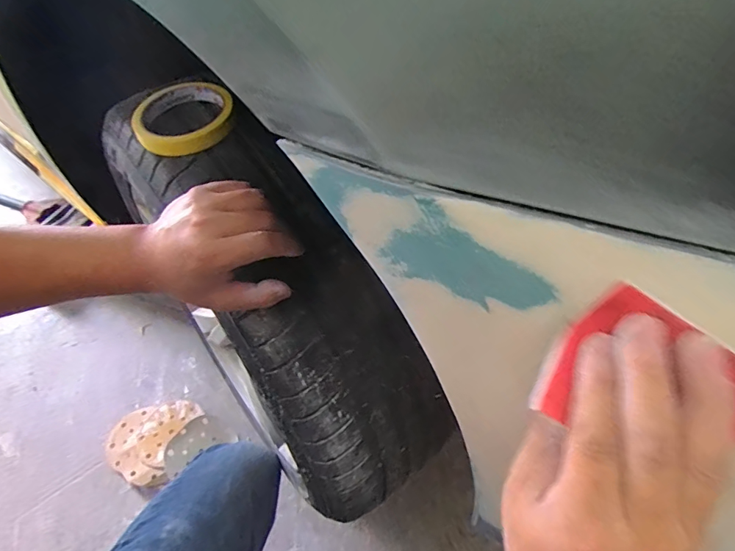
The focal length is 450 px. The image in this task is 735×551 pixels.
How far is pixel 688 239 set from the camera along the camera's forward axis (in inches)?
7.00

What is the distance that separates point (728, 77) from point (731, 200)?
4.4 cm

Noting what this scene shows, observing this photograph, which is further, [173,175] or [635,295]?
[173,175]

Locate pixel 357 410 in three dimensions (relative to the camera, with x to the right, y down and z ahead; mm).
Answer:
(-9, 126, 422)

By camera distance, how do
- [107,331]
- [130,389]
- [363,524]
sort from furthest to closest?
1. [107,331]
2. [130,389]
3. [363,524]

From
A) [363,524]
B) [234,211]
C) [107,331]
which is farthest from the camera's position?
[107,331]

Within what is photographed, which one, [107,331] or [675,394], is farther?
[107,331]

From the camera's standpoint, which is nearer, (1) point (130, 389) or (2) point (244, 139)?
(2) point (244, 139)

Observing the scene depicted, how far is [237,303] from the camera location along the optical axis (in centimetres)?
35.7

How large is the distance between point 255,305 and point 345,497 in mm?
250

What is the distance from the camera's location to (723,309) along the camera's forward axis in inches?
7.32

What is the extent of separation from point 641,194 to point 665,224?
0.052 ft

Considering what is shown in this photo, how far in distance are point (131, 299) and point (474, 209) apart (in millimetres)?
1271

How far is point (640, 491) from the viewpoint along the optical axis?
0.176m

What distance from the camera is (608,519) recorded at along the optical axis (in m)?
0.179

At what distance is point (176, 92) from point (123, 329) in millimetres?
973

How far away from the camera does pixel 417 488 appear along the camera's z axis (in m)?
0.894

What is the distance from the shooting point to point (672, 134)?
6.44 inches

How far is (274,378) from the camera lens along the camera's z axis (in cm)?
40.0

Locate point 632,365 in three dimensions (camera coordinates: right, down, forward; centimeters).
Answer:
(10.8, 3.7, 18.3)

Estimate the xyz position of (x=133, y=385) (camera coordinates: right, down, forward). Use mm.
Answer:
(-573, 269, 1102)

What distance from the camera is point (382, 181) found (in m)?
0.209

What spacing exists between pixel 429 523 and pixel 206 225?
78.0 centimetres
